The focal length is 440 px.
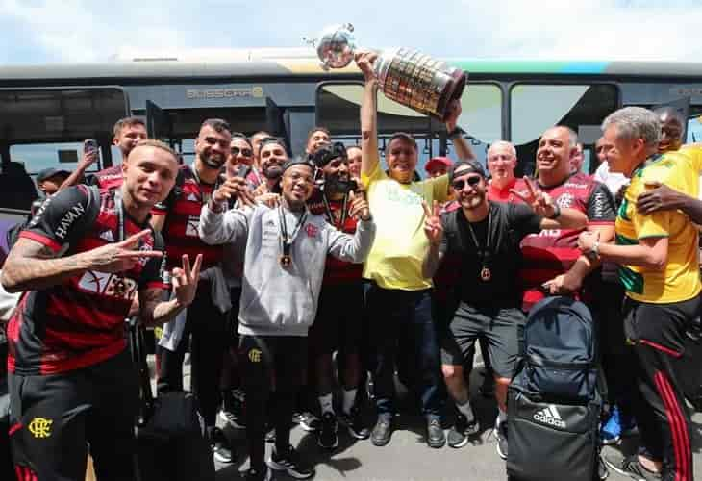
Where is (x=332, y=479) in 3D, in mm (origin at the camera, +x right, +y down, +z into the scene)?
(-118, 1505, 2754)

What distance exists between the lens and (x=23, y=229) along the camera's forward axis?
1.66 metres

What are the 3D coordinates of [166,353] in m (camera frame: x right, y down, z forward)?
(-1.21, 0.75, 2.88)

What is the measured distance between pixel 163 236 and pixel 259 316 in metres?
0.83

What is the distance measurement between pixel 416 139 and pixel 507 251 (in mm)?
2623

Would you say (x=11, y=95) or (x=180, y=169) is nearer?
(x=180, y=169)

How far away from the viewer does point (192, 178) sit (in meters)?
2.94

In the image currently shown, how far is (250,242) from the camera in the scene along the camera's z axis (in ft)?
8.66

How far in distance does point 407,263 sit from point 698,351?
1.77 metres

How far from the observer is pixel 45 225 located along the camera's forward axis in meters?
1.62

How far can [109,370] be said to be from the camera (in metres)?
1.90

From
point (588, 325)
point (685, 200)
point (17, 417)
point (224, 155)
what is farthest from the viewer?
point (224, 155)

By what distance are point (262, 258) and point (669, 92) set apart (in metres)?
5.36

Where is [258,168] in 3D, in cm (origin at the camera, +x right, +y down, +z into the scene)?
(-80, -62, 375)

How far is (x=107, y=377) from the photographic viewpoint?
6.18 feet

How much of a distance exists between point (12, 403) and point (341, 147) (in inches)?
92.8

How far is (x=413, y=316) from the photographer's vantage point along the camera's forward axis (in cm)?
318

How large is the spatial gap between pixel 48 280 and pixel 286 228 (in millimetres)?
1309

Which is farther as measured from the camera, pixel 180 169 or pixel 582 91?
pixel 582 91

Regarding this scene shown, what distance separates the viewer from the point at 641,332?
2354 mm

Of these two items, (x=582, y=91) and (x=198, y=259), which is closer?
(x=198, y=259)

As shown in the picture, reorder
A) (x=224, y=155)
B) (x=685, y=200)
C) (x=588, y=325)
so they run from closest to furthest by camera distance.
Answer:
(x=685, y=200) → (x=588, y=325) → (x=224, y=155)

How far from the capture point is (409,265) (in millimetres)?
3127
